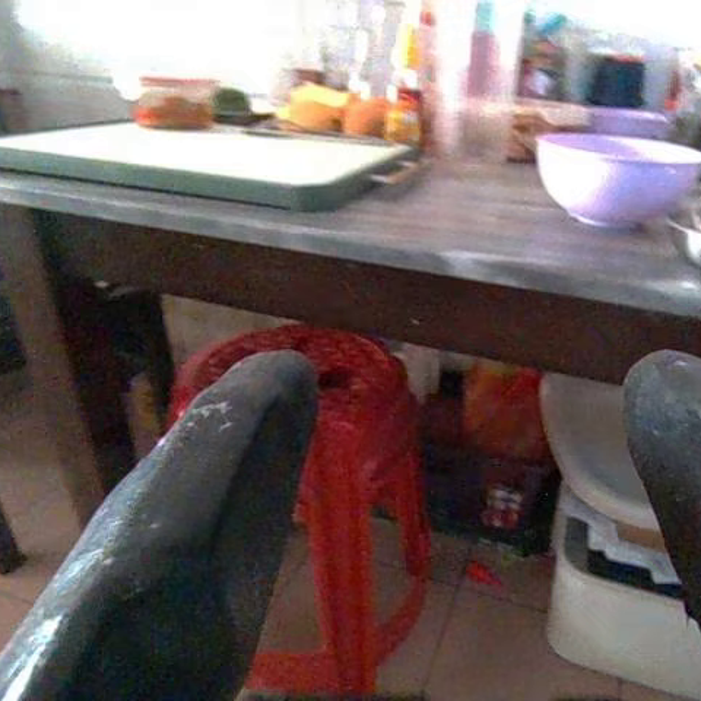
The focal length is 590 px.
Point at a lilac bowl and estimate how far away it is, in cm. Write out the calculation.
Pixel: (611, 181)
Endpoints: (541, 176), (691, 186)
Size in pixels = √((691 - 541)² + (186 - 176)²) = 150 px
Real size ≈ 11.8 cm
Depth = focal length × real size / size in pixels = 590 × 11.8 / 150 = 46.4 cm
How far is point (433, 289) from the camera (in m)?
0.43
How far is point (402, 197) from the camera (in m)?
0.54
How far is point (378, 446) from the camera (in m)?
0.67
